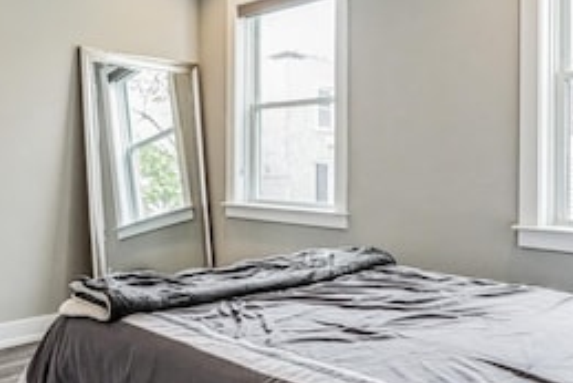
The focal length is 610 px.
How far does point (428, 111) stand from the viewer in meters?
3.44

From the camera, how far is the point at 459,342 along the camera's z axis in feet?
5.68

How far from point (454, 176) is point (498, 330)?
1.60 metres

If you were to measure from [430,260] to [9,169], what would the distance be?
254 cm

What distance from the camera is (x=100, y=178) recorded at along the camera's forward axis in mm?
4029

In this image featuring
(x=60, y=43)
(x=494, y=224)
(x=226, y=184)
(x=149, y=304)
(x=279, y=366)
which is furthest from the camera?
(x=226, y=184)

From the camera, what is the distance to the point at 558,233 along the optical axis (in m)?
3.00

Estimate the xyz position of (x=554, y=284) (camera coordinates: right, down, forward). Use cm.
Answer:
(120, 41, 304)

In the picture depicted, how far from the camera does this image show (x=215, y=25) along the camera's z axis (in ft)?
15.1

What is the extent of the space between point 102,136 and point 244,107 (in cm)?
107

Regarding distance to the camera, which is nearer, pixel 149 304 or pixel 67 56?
pixel 149 304

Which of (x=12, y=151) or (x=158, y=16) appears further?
(x=158, y=16)

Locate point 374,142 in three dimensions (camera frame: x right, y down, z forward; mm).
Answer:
(495, -298, 3695)

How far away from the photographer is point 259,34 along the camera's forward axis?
4473 millimetres

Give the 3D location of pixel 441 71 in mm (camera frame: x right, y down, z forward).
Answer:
(803, -649, 3374)

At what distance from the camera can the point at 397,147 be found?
11.8 feet

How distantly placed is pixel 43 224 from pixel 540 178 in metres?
2.87

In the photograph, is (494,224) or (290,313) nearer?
(290,313)

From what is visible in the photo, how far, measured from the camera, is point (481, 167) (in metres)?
3.26

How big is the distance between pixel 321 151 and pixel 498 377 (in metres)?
2.73

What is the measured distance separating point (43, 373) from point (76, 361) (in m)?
0.17

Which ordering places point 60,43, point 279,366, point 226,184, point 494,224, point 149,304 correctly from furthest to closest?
point 226,184 > point 60,43 > point 494,224 > point 149,304 > point 279,366

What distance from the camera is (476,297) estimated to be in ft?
7.58
